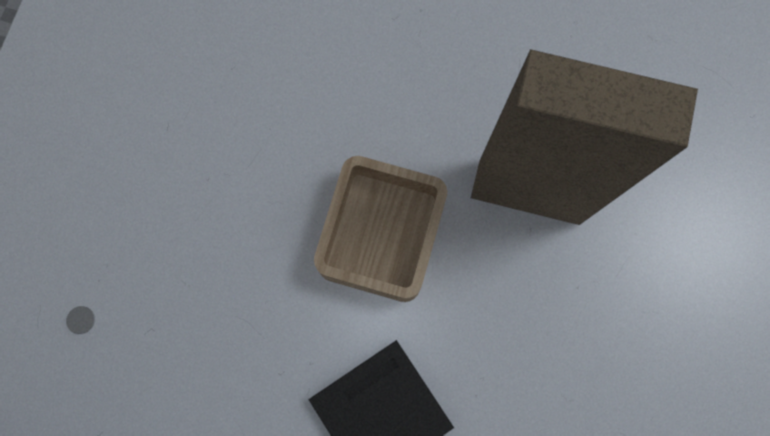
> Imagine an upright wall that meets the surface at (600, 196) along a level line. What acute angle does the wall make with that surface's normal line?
90°
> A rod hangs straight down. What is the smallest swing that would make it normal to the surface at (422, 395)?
0°
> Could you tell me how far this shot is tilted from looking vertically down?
12°
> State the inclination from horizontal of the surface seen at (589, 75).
0°
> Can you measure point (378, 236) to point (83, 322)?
23.1 centimeters
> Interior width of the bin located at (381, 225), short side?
6.6 centimeters
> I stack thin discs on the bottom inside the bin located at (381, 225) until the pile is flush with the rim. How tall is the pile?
2.8 centimeters
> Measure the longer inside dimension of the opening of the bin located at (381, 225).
7.8 centimeters
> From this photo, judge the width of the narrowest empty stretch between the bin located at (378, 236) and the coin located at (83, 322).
17.3 centimeters
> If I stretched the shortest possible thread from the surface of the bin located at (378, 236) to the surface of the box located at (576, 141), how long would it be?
2.1 centimeters
